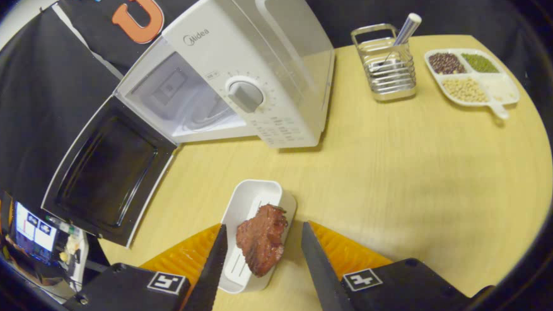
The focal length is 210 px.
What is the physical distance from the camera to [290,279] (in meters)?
0.19

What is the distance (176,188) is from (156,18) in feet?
2.33

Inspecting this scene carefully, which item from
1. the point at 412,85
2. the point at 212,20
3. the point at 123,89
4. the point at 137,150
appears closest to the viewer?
the point at 212,20

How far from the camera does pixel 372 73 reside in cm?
26.5

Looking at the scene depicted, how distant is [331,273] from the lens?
82 mm

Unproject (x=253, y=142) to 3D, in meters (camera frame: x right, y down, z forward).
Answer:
(-0.041, -0.026, 0.364)

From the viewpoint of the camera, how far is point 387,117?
25.4 centimetres

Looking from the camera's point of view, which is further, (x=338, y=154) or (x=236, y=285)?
(x=338, y=154)

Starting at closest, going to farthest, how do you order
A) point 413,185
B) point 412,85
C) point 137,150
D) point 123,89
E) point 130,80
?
1. point 413,185
2. point 412,85
3. point 130,80
4. point 123,89
5. point 137,150

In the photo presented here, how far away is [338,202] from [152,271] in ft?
0.67

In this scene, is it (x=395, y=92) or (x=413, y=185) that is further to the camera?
(x=395, y=92)

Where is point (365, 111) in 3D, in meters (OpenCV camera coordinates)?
(0.137, -0.073, 0.281)

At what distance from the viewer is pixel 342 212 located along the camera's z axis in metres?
0.21

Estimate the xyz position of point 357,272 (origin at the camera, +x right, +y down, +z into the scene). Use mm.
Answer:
(39, 62, 73)

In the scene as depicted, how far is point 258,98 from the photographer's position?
0.20m

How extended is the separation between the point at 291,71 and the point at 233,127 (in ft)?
0.62

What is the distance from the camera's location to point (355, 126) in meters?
0.28

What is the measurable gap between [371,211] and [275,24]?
24.9 centimetres

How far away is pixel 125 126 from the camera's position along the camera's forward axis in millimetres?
387

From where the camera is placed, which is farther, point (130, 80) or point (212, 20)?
point (130, 80)

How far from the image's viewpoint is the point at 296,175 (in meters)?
0.28

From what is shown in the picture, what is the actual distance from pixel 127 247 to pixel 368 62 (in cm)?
68.8

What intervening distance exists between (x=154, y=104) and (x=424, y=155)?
57.1cm
